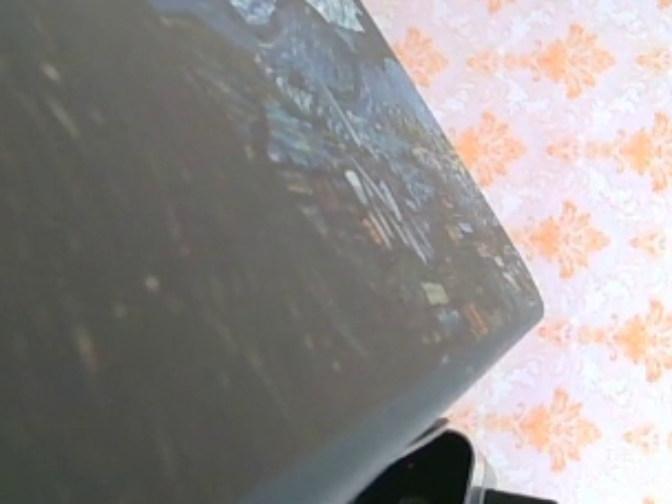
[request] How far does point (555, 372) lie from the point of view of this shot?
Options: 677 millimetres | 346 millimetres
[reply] 677 millimetres
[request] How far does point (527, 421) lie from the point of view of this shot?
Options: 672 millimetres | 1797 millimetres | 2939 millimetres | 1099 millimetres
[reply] 672 millimetres
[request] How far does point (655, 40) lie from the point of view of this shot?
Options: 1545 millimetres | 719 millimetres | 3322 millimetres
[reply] 719 millimetres
